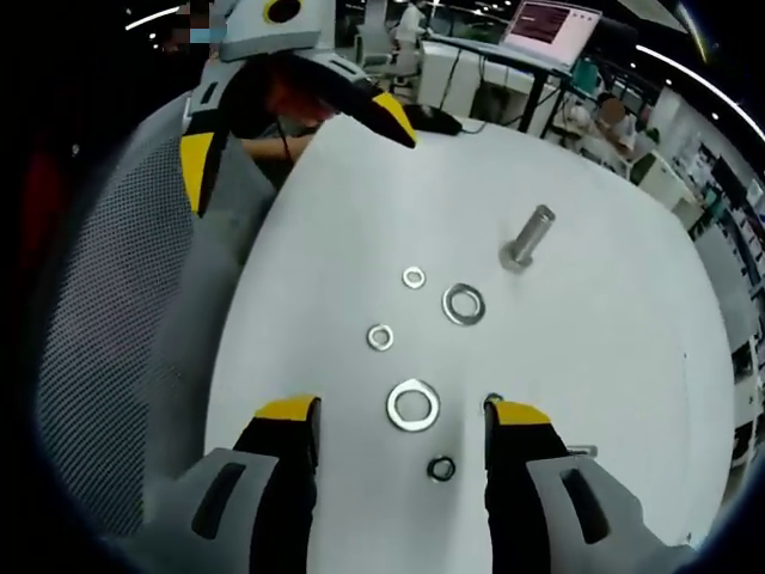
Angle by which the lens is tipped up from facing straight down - 30 degrees
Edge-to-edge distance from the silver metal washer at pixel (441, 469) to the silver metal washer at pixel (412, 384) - 0.8 inches
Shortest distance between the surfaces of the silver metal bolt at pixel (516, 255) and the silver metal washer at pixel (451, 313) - 1.8 inches
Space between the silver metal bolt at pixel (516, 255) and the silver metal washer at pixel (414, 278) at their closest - 3.2 inches
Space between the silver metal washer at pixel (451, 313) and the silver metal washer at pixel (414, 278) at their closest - 0.7 inches
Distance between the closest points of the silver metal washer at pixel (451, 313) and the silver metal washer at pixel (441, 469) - 3.8 inches
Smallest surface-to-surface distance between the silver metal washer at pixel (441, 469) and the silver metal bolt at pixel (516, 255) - 6.6 inches
